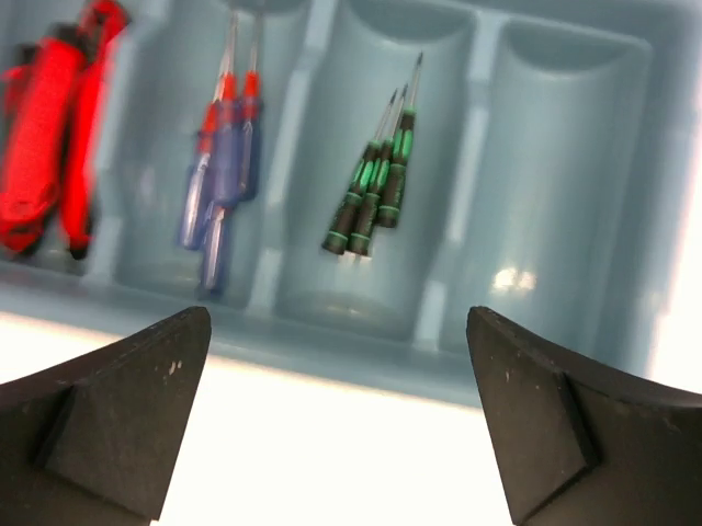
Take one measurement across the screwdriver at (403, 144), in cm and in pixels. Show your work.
Physical size ~ 13.6 cm
Endpoints: (385, 227), (420, 69)
Size in the image = sqrt((420 - 385)**2 + (227 - 69)**2) = 162 px
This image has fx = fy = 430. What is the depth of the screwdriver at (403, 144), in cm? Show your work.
Distance = focal length * physical size / size in the image = 430 * 13.6 / 162 = 36.1 cm
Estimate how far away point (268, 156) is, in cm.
34.3
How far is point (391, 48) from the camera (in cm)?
34.1
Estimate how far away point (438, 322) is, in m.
0.30
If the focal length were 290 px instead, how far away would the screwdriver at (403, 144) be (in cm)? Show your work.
Distance = focal length * physical size / size in the image = 290 * 13.6 / 162 = 24.3 cm
